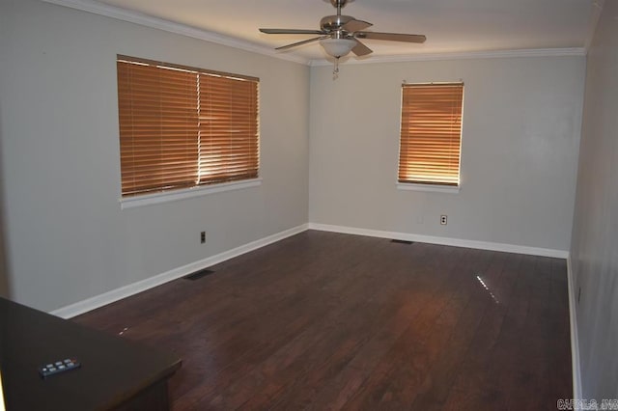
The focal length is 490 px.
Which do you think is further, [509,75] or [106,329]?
[509,75]

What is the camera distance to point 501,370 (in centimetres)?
296

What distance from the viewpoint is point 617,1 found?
2412 mm

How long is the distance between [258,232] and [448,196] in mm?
2381

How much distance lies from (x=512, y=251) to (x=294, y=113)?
318 cm

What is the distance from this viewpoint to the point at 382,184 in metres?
6.39

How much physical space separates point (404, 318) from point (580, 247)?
145cm

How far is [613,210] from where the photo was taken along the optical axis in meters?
1.93

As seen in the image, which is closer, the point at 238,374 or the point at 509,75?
the point at 238,374

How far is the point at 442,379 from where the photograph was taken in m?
2.84

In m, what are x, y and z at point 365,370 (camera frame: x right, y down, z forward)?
(0.34, 1.00, 2.93)

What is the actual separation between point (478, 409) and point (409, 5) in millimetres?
2694

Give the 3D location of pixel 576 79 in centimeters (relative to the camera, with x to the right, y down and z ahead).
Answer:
(288, -135, 523)

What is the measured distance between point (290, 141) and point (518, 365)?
13.3ft

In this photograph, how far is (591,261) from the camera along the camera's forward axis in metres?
2.73

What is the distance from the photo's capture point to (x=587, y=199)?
11.3 feet

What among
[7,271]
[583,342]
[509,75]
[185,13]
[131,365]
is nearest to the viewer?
[131,365]

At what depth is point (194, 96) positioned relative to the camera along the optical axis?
184 inches

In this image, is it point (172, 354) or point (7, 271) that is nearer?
point (172, 354)

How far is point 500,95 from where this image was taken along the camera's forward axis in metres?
5.59

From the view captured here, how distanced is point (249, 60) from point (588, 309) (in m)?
4.10

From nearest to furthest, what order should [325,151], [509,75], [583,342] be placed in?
[583,342], [509,75], [325,151]

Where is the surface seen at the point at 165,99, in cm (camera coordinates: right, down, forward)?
(-128, -94, 434)
